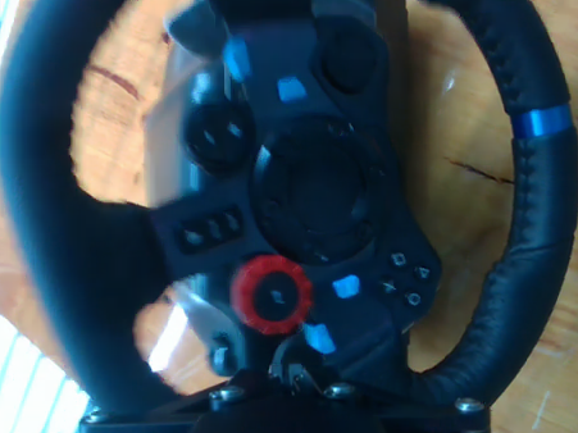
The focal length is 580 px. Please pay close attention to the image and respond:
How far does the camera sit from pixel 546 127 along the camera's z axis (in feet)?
0.939

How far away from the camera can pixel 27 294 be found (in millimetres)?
611

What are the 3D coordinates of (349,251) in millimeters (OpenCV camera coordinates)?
(29, 17, 274)

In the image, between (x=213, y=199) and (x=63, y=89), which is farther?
(x=213, y=199)

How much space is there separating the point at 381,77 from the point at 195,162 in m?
0.099

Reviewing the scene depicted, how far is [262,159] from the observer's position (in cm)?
25.6

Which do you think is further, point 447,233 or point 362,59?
point 447,233

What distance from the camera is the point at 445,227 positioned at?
404 millimetres

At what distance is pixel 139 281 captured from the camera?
0.234m

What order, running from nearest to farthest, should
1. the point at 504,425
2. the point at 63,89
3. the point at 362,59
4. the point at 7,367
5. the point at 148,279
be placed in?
the point at 63,89, the point at 148,279, the point at 362,59, the point at 504,425, the point at 7,367

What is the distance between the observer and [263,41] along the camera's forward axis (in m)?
0.258

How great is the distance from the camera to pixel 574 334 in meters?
0.372

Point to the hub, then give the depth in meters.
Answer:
(304, 209), 0.267 meters

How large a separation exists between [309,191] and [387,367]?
97mm

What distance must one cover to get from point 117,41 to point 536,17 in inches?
14.78

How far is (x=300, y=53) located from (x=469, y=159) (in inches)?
7.04

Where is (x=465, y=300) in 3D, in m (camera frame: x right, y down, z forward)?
(0.123, 0.059, 0.403)

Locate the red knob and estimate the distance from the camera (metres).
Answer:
(272, 295), 0.256 metres

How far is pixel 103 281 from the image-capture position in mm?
224
